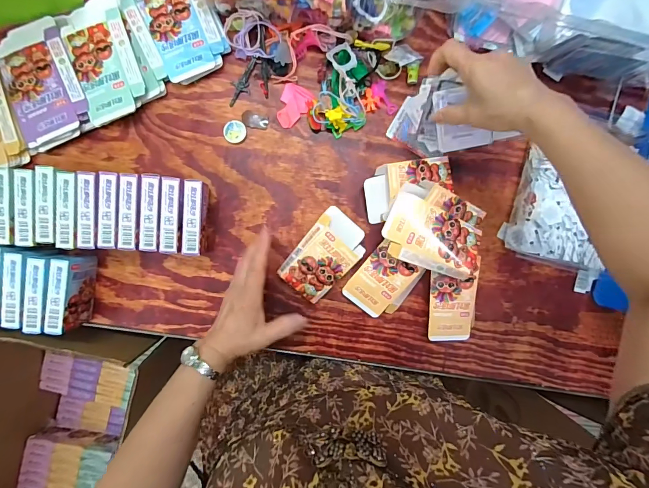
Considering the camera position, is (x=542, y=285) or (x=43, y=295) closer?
(x=43, y=295)

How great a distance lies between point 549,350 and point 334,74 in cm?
50.4

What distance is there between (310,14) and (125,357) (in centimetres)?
52.8

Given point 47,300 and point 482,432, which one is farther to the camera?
point 47,300

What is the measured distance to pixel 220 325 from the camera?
0.424m

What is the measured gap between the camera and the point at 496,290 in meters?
0.521

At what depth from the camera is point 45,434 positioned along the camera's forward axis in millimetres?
854

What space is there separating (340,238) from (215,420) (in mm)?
326

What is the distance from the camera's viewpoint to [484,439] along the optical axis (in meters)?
0.241

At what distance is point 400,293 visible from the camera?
1.618 ft

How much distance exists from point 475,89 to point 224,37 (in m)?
0.335

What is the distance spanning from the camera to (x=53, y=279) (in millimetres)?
431

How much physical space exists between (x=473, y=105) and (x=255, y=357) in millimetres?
455

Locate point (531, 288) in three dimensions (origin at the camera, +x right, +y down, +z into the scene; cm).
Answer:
(30.6, 6.6, 52.4)

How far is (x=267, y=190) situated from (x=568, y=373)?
523 mm

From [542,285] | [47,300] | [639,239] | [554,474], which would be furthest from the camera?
[542,285]

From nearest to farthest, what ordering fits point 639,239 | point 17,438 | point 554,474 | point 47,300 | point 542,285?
point 554,474
point 639,239
point 47,300
point 542,285
point 17,438

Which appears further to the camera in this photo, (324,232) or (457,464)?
(324,232)

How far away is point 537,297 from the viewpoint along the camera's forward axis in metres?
0.526

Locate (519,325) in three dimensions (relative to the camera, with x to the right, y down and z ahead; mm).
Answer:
(290, 123, 528)

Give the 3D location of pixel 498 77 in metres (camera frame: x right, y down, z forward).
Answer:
(0.171, -0.164, 0.355)

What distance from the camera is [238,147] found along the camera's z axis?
50.1 centimetres

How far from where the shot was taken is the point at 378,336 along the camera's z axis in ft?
1.694
